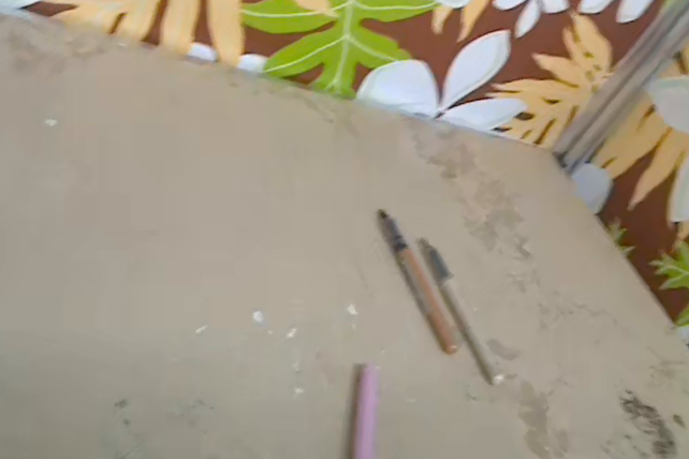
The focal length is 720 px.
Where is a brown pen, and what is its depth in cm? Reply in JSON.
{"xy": [409, 267], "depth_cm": 52.5}
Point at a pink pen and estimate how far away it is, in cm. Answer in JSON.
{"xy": [366, 370], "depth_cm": 42.7}
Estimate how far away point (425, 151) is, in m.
0.686
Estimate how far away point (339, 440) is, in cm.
38.8
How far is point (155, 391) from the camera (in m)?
0.344
